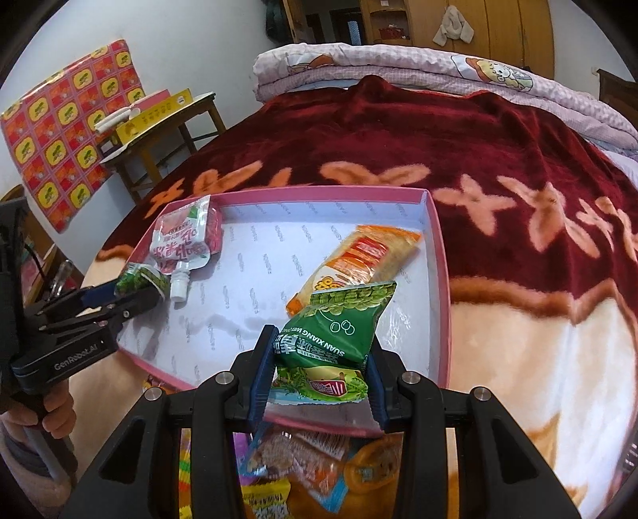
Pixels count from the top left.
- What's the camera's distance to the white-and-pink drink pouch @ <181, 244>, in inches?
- Somewhere near 7.7in.
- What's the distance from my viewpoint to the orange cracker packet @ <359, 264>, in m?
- Maybe 0.157m.
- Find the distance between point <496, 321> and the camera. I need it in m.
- 0.135m, roughly.
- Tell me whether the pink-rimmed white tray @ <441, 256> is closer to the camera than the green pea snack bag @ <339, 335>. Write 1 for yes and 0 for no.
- 0
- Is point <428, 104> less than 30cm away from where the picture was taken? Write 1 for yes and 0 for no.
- 0
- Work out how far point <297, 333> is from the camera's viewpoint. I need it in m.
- Depth: 0.099m.
